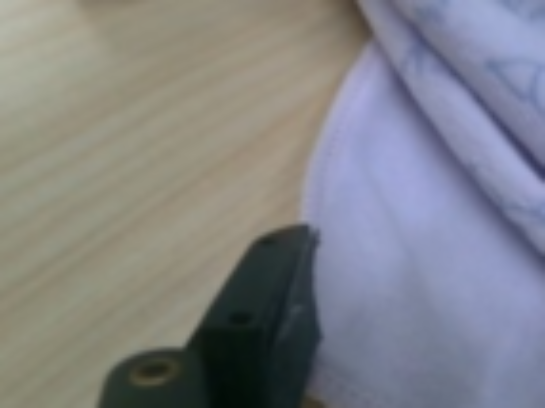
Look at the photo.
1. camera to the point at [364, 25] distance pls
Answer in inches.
7.0
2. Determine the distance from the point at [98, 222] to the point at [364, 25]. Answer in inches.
3.9
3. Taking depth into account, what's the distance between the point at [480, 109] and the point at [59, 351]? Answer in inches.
4.1
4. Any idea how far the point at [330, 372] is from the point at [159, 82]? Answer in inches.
3.4
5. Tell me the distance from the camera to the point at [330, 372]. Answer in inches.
4.5
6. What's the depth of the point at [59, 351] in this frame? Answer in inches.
4.5
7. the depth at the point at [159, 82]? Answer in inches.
6.1
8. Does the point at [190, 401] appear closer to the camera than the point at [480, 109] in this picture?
Yes.
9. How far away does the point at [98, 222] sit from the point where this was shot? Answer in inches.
5.1
